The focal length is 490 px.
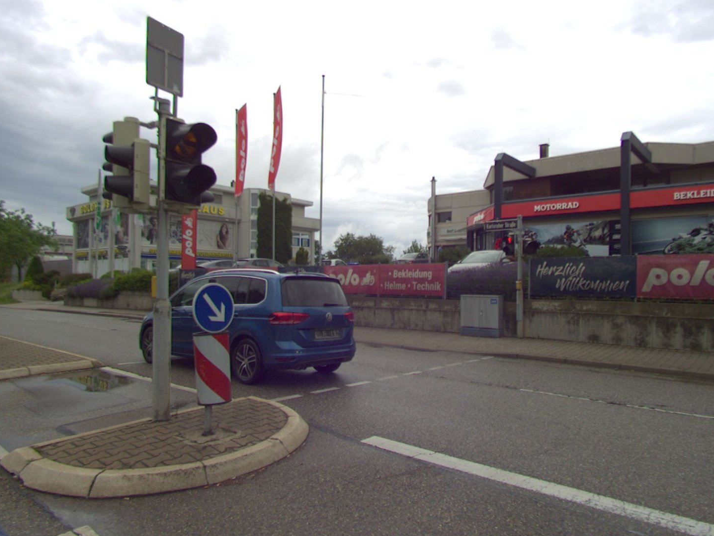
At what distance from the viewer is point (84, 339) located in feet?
43.0

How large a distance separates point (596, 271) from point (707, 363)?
3.25 m

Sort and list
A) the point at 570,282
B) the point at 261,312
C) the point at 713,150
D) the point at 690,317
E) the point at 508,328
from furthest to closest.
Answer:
the point at 713,150 → the point at 508,328 → the point at 570,282 → the point at 690,317 → the point at 261,312

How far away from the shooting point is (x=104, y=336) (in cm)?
1417

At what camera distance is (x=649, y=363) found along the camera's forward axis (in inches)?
361

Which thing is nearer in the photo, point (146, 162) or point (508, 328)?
point (146, 162)

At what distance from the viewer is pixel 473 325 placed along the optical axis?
13.1 m

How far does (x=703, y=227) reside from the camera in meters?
24.0

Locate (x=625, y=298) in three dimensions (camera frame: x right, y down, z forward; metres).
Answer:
(6.20, 0.69, 11.24)

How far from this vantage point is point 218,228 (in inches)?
2328

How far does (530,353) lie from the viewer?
1047 centimetres

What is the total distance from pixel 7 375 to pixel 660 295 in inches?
489

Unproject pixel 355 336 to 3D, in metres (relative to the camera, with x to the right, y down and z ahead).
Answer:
(-0.01, 0.88, 6.52)

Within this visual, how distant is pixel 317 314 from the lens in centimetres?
619

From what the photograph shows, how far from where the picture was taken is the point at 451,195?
4156cm

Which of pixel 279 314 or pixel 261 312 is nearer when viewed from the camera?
pixel 261 312

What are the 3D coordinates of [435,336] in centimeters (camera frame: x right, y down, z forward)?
(219, 186, 1369)

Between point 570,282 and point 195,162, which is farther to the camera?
point 570,282

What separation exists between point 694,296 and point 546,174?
25626 millimetres

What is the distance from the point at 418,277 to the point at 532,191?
23591mm

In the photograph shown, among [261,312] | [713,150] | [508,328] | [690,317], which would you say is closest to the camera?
[261,312]

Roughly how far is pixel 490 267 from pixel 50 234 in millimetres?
75410

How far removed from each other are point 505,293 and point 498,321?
875mm
